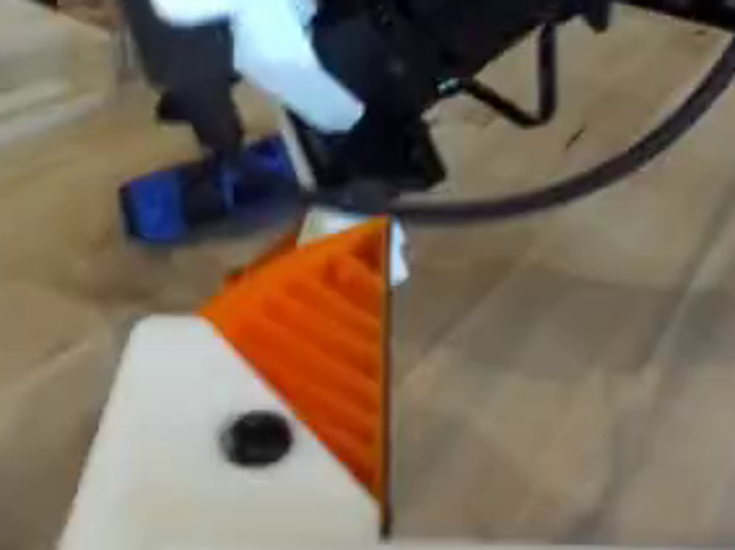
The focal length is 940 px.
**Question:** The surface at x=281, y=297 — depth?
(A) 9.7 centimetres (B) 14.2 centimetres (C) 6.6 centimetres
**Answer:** B

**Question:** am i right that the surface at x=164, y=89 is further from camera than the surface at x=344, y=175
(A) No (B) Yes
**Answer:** A

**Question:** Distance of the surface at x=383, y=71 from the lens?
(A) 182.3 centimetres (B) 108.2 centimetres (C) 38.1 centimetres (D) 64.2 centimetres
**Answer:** C

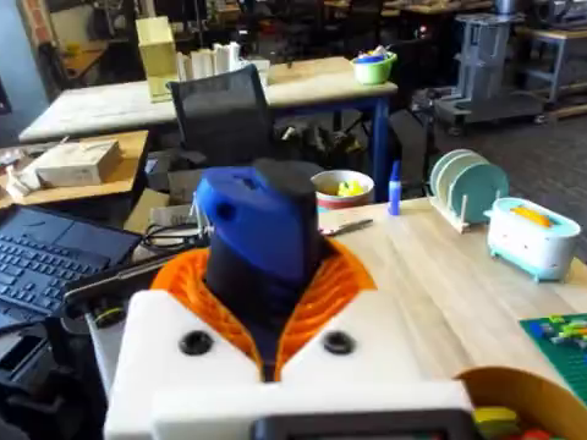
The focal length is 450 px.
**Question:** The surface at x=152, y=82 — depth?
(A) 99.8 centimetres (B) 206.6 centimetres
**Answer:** B

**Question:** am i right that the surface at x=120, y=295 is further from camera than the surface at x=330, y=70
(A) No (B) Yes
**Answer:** A

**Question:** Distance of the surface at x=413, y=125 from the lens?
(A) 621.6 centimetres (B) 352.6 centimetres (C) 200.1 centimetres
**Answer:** B

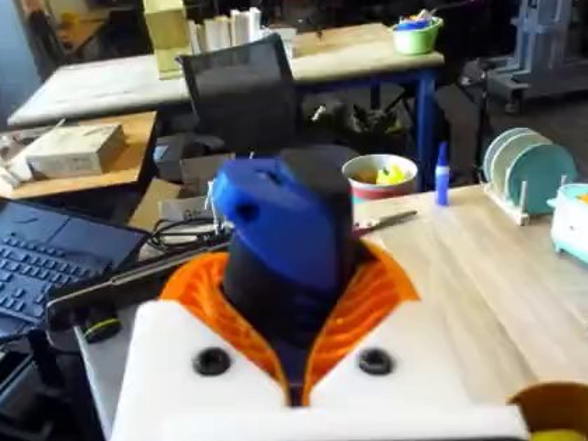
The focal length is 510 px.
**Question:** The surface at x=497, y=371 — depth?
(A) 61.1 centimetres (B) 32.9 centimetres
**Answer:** A

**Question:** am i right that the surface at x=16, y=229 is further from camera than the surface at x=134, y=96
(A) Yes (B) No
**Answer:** B

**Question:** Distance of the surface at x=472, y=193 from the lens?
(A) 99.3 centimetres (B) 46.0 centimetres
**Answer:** A

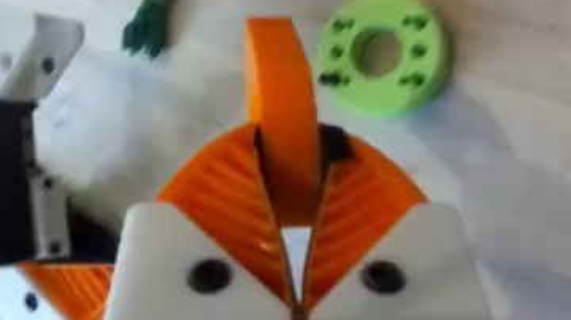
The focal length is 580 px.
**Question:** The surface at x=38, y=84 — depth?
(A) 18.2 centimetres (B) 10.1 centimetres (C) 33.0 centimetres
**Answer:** C

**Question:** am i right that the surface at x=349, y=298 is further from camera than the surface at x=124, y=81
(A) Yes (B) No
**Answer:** B

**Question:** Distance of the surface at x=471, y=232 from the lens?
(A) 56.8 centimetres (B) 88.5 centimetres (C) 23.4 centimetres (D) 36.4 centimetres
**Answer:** D

